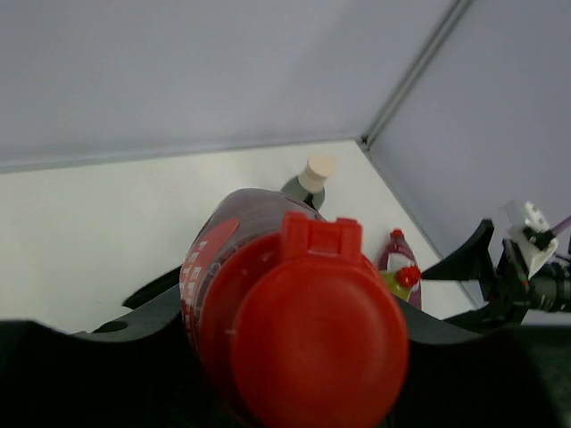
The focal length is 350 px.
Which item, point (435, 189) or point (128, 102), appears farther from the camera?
point (435, 189)

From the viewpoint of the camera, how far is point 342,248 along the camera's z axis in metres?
0.061

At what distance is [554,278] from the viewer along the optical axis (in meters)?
0.393

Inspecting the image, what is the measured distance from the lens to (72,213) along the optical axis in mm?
577

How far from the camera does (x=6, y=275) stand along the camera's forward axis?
490mm

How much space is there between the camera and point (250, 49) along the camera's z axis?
2.049 feet

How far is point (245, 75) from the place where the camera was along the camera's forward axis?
669 millimetres

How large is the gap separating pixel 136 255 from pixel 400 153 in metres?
0.728

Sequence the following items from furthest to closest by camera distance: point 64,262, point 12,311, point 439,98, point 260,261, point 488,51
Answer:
point 439,98 > point 488,51 > point 64,262 > point 12,311 > point 260,261

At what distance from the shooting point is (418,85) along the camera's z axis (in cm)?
87.6

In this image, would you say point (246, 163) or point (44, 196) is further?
point (246, 163)

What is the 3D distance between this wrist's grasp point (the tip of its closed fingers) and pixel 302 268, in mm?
94

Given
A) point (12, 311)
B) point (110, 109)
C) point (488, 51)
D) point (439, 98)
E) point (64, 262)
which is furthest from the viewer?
point (439, 98)

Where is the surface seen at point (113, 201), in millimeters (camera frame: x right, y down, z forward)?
(-308, -27, 615)

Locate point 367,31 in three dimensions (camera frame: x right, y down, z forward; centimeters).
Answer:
(16.6, -38.3, 71.2)

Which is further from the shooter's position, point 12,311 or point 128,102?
point 128,102

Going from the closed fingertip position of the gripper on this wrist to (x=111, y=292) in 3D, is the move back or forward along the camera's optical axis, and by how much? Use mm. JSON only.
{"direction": "forward", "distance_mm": 375}

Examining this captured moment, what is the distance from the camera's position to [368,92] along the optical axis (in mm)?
874

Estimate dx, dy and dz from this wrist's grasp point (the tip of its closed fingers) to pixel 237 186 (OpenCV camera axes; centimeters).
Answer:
(-10.1, -8.3, 58.5)

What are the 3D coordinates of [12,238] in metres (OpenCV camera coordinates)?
(-0.417, 0.032, 0.522)

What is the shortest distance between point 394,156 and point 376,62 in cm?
27.7

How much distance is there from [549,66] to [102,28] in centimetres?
76.9

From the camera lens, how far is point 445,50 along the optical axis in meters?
0.800

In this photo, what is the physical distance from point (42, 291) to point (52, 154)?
0.868ft

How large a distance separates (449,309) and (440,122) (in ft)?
1.456

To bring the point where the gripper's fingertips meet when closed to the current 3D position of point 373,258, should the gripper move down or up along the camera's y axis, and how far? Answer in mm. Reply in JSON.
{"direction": "down", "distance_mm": 69}

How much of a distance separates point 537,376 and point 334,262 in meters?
0.032
